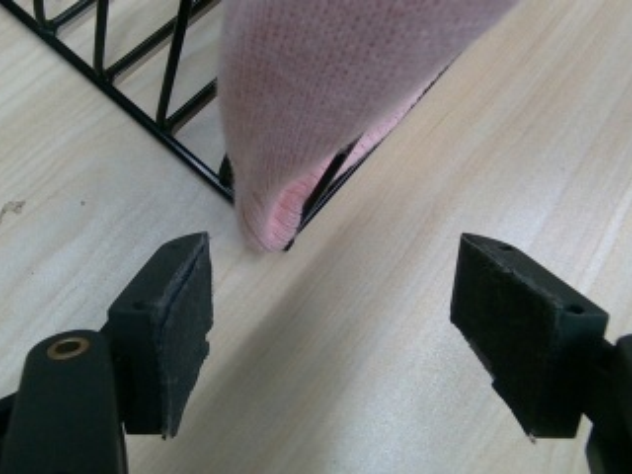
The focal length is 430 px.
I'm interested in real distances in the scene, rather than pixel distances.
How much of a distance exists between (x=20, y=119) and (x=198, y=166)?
2.77 inches

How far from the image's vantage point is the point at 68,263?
0.475 ft

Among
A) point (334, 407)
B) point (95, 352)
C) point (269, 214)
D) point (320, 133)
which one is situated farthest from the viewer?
point (334, 407)

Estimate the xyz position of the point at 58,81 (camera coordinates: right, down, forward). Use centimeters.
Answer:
(-10.1, -6.1, 16.3)

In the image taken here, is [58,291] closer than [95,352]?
No

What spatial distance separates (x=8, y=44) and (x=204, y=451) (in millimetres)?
172

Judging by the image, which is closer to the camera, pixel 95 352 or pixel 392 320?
pixel 95 352

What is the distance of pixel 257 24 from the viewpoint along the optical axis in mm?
75

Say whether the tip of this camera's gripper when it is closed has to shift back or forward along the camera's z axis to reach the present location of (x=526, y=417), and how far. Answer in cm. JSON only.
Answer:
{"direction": "back", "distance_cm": 3.6}

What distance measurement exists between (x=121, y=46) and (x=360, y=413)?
0.17m

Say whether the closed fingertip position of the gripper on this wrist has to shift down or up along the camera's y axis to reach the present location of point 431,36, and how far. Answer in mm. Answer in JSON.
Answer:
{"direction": "up", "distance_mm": 39}

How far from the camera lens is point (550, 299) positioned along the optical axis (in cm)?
7.3

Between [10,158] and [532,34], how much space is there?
0.23m

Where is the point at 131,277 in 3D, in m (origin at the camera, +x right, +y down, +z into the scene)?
(-0.065, 0.014, 0.147)

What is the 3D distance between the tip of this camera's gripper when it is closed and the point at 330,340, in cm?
4.8

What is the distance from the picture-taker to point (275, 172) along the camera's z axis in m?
0.10

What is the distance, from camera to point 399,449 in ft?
0.48

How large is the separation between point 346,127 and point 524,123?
0.14m

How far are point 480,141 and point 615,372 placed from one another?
13.4 centimetres

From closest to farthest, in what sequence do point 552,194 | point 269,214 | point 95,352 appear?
1. point 95,352
2. point 269,214
3. point 552,194

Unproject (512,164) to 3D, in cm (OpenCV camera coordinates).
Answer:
(8.2, -3.0, 18.3)

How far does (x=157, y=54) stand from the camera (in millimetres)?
173

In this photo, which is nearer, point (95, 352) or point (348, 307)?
point (95, 352)

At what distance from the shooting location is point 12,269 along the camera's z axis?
14.2 cm

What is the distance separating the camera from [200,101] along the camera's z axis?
16.7 cm

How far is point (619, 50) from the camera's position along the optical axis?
8.22 inches

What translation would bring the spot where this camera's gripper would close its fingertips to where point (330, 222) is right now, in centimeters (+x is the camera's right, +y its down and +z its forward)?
(0.1, -1.3, 5.0)
